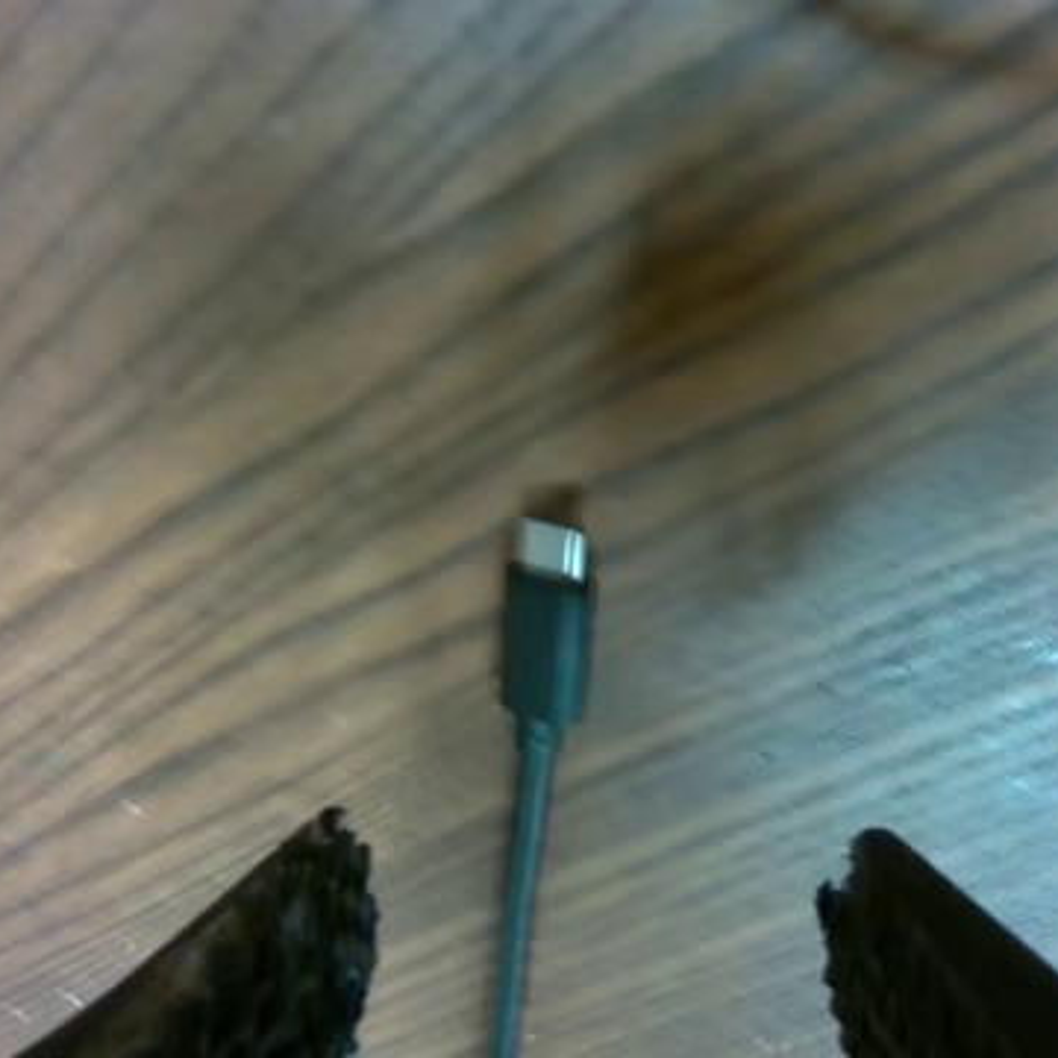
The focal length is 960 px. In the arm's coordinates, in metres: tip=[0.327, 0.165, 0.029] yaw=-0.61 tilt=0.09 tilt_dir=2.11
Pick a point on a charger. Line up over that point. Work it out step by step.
Charger: pixel (545, 636)
Going straight down, the gripper lands at: (645, 674)
Gap right in the picture: about -0.013 m
Gap up in the picture: about 0.007 m
Picture right, in the arm's axes = (cos(yaw), sin(yaw)) = (cos(-0.61), sin(-0.61)) = (0.820, -0.573)
Picture up, in the arm's axes = (-sin(yaw), cos(yaw)) = (0.573, 0.820)
Move = gap right * picture right + gap up * picture up = -0.013 * (0.820, -0.573) + 0.007 * (0.573, 0.820) = (-0.007, 0.013) m
Target = tip + move = (0.327, 0.165) + (-0.007, 0.013) = (0.320, 0.178) m
Distance to move = sqrt((-0.007)^2 + 0.013^2) = 0.015 m
Lined up to begin with (within 0.02 m)? 0.015 < 0.02, so yes
